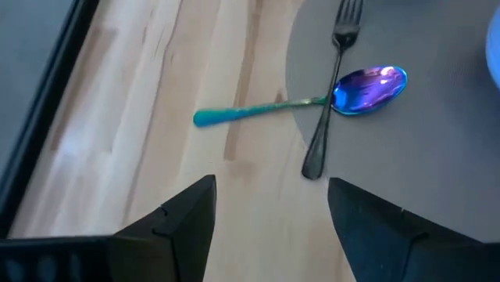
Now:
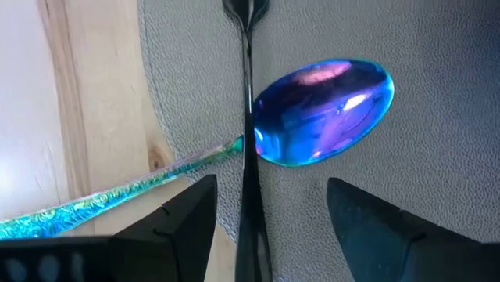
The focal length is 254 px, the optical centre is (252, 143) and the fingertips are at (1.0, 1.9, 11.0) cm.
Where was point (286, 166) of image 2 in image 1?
[344, 113]
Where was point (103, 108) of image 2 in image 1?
[263, 71]
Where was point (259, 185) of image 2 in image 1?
[328, 121]
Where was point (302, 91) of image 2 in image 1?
[362, 75]
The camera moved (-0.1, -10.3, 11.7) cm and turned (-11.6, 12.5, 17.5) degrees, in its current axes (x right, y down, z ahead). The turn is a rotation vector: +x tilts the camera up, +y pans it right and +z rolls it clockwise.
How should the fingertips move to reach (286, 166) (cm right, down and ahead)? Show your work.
Match in image 1: (344, 113)
Lens distortion: small
With the camera's turn undone = (344, 113) rotated by (11.6, -12.5, -17.5) degrees = (268, 44)
Shift in y = 44 - 166 = -122 px
Pixels from centre = 44 - 143 = -99 px
Depth = (focal length · move down - pixels from centre · move ahead) / shift = (254 · (-10.3) - (-99) · 11.7) / (-122) = (-2616.2 - (-1158.3)) / (-122) = -1457.9 / (-122) = 12.0 cm
Right of the camera = (x - centre x) · depth / focal length = (286 - 252) · 12.0 / 254 = 1.6 cm
Down from the camera = (y - centre y) · depth / focal length = (166 - 143) · 12.0 / 254 = 1.1 cm
From the fingertips = (right, down, depth) - fingertips = (1.6, 1.1, 12.0) - (1.0, 1.9, 11.0) = (0.6, -0.8, 1.0) cm
Between the fingers? maybe
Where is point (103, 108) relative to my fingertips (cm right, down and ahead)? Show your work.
Match in image 1: (263, 71)
Lens distortion: small
With the camera's turn undone = (263, 71) rotated by (11.6, -12.5, -17.5) degrees = (173, 18)
Shift in y = 18 - 108 = -90 px
Pixels from centre = 18 - 143 = -125 px
Depth = (focal length · move down - pixels from centre · move ahead) / shift = (254 · (-10.3) - (-125) · 11.7) / (-90) = (-2616.2 - (-1462.5)) / (-90) = -1153.7 / (-90) = 12.8 cm
Right of the camera = (x - centre x) · depth / focal length = (103 - 252) · 12.8 / 254 = -7.5 cm
Down from the camera = (y - centre y) · depth / focal length = (108 - 143) · 12.8 / 254 = -1.8 cm
From the fingertips = (right, down, depth) - fingertips = (-7.5, -1.8, 12.8) - (1.0, 1.9, 11.0) = (-8.5, -3.7, 1.8) cm
Between the fingers? no
